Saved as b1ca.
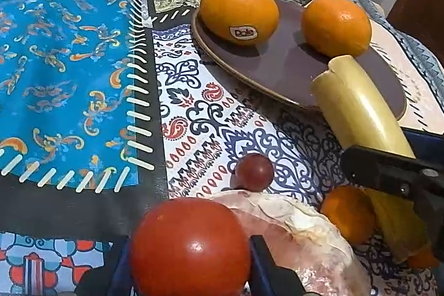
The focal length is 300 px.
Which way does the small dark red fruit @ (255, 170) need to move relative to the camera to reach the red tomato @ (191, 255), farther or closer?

closer

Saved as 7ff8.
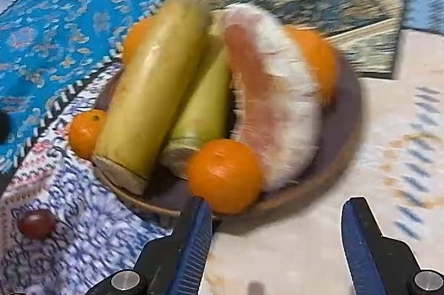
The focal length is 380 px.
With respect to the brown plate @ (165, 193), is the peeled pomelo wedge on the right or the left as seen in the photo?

right

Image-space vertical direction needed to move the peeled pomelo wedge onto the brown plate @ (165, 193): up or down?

down

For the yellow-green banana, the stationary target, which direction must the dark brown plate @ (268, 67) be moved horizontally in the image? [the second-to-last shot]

right

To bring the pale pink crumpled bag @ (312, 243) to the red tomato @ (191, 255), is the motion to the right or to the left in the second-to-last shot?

left

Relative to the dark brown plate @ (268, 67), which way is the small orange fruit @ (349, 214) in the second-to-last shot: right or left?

right

